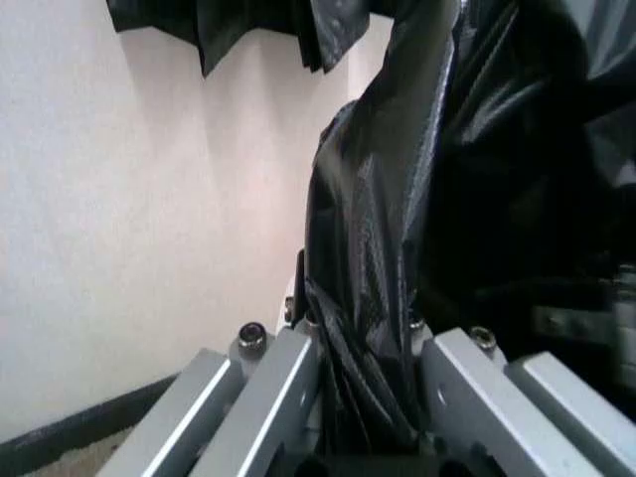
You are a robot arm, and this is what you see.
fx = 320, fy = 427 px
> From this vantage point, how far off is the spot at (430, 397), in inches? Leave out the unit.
3.4
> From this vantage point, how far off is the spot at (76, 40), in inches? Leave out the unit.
10.1
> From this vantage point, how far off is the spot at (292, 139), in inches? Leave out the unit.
14.8
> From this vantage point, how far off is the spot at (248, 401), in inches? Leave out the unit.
2.7
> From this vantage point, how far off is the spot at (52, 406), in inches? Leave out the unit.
15.6
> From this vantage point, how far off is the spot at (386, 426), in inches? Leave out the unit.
3.3
